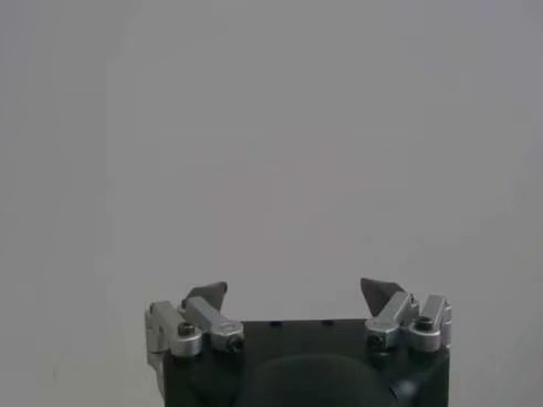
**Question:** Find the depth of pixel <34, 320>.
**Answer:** It's 41.4 centimetres away.

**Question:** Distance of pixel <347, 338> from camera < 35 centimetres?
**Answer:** Yes.

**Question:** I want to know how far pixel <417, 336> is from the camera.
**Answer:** Depth: 15.0 centimetres.

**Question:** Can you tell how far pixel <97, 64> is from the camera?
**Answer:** About 41.1 centimetres.

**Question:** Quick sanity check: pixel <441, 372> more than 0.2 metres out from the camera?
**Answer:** No.

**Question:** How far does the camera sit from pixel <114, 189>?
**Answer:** About 41.5 centimetres.

